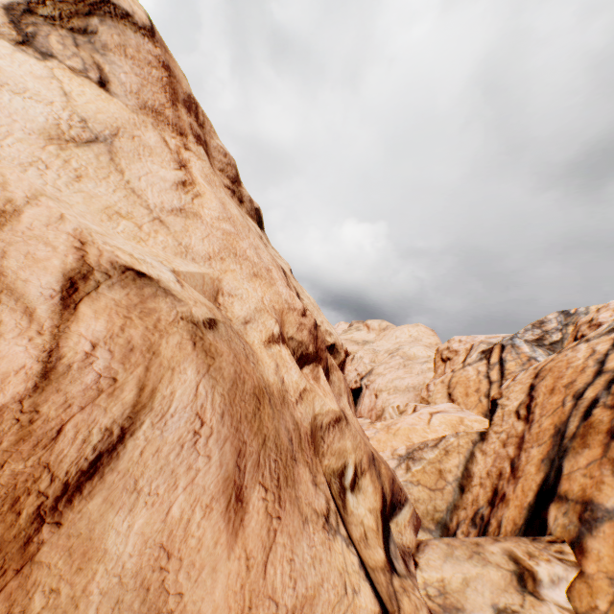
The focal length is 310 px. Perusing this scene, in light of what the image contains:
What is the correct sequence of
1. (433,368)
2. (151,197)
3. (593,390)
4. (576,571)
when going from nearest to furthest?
(151,197) < (576,571) < (593,390) < (433,368)

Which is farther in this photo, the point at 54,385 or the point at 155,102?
the point at 155,102

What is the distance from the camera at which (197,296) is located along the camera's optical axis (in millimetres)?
3861

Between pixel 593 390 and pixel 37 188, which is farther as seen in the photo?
pixel 593 390

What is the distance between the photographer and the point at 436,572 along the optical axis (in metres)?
7.73

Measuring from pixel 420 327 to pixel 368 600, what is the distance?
45932 mm

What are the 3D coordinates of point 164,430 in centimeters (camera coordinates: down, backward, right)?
(100, -248, -115)

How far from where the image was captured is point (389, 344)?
44844 millimetres

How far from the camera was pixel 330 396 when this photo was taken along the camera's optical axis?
235 inches

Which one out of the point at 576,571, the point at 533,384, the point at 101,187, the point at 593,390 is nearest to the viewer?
the point at 101,187

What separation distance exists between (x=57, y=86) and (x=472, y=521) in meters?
18.1

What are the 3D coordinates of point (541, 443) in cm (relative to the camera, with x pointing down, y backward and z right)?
(498, -1118, 854)

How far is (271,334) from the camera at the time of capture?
4992 mm

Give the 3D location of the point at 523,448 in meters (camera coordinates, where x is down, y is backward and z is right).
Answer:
(5.66, -12.29, 8.66)

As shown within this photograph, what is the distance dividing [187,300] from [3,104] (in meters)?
3.14

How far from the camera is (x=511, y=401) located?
15328 millimetres

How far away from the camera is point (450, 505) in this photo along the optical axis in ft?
49.0

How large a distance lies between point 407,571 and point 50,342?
22.9 feet

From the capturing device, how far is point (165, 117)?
20.5 feet

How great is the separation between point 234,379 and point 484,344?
94.3ft

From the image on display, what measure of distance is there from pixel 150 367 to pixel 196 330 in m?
0.62

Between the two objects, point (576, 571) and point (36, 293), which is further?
point (576, 571)

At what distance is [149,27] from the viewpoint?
6.97 m
